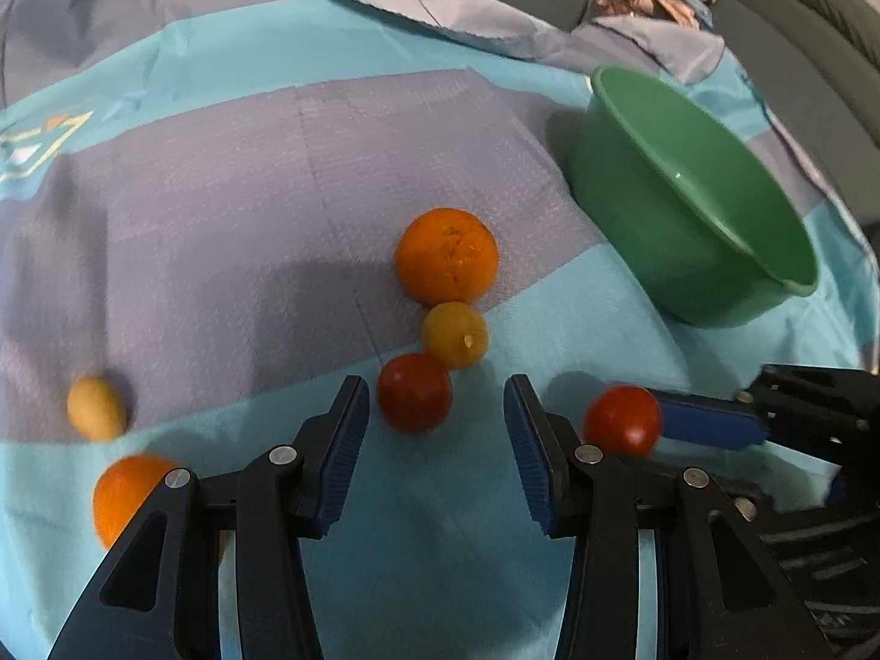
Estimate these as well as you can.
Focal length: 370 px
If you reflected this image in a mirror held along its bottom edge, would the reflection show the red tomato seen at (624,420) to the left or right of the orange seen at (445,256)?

right

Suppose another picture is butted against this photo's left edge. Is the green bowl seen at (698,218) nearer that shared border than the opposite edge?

no

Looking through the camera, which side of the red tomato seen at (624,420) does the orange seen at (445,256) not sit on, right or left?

right

